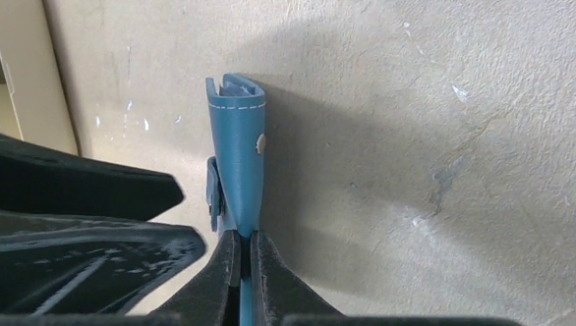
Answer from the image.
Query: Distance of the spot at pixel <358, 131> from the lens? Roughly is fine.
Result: 16 cm.
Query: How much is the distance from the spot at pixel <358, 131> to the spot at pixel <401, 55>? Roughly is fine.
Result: 3 cm.
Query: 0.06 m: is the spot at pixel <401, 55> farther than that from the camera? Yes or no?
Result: Yes.
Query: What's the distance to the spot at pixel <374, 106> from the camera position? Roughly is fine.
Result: 16 cm.
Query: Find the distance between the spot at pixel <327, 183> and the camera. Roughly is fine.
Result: 18 cm.
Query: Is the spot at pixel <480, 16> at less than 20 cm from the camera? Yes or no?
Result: Yes.
